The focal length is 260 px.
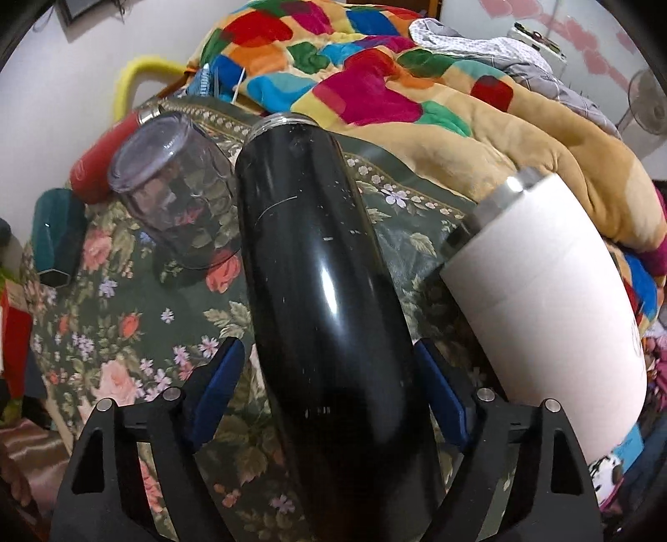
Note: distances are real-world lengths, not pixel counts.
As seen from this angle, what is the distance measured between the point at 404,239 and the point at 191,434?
0.147 m

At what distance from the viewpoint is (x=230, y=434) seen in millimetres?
123

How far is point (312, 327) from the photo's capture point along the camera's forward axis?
82mm

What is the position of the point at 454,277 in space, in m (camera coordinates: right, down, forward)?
(0.056, 0.001, 0.103)

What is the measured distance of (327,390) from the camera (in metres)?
0.075

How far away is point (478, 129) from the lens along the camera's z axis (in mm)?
313

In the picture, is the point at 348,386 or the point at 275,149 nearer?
the point at 348,386

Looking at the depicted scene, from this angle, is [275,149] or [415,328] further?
[415,328]

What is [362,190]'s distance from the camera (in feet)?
0.548

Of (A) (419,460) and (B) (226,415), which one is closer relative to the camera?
(A) (419,460)

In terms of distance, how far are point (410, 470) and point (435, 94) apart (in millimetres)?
497

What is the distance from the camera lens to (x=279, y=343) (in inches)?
3.34

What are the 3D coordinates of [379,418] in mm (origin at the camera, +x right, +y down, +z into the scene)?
(17, 46, 72)

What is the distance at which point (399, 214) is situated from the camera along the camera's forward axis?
0.520ft

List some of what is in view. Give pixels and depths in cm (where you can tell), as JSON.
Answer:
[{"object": "black flask", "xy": [334, 299], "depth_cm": 8.4}, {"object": "white tumbler", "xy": [554, 292]}]

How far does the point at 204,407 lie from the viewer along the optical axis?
0.224 ft

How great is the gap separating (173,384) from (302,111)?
1.214 ft

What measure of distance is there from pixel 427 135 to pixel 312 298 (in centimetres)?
30.5
